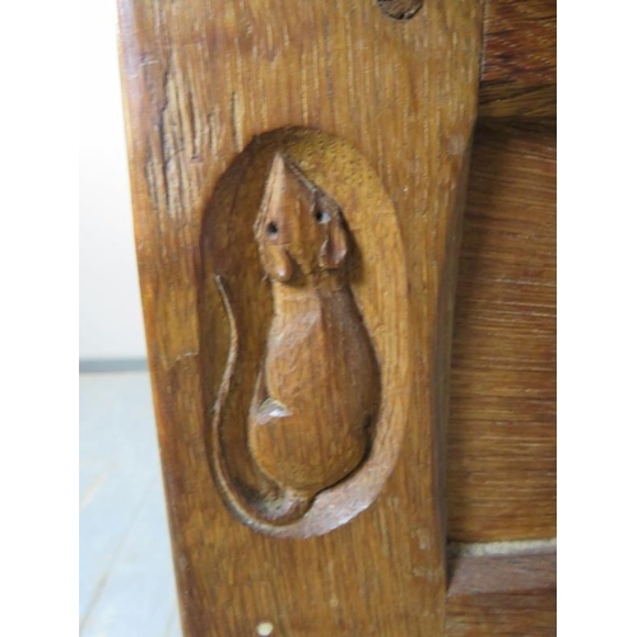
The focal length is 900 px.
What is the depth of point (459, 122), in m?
0.157
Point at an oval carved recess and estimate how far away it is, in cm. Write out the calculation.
Location: (302, 334)
Edge pixels: (298, 128), (306, 536)
Size in the image = sqrt((306 - 298)^2 + (536 - 128)^2) = 408 px
True size ≈ 7.5 cm
Distance from the camera = focal length * true size / size in the image = 900 * 7.5 / 408 = 16.5 cm
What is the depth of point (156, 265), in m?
0.159
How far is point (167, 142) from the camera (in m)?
0.155
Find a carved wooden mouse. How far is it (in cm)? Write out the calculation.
Location: (308, 348)
Edge pixels: (293, 162), (306, 508)
Size in the image = sqrt((306 - 293)^2 + (508 - 162)^2) = 346 px
True size ≈ 6.4 cm
Distance from the camera = focal length * true size / size in the image = 900 * 6.4 / 346 = 16.6 cm
